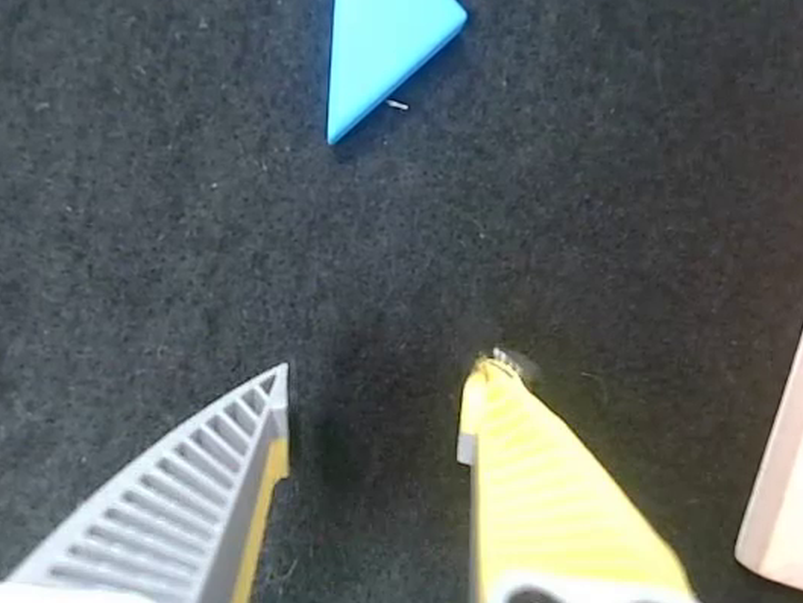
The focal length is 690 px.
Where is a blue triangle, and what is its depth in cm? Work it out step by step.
Location: (383, 25)
Endpoints: (332, 33), (451, 40)
Apparent size = √((451 - 332)² + (40 - 33)²) = 119 px
Real size ≈ 2.3 cm
Distance = focal length · real size / apparent size = 690 · 2.3 / 119 = 13.3 cm
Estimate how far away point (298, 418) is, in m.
0.140
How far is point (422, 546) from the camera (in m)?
0.139
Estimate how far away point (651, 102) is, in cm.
13.6
